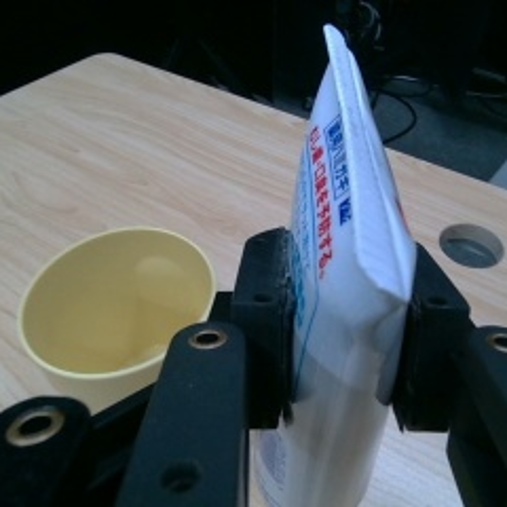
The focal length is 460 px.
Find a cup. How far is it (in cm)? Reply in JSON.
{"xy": [123, 290], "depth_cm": 25.5}
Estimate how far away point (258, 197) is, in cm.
40.7
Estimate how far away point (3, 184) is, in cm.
42.7
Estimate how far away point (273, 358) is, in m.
0.080
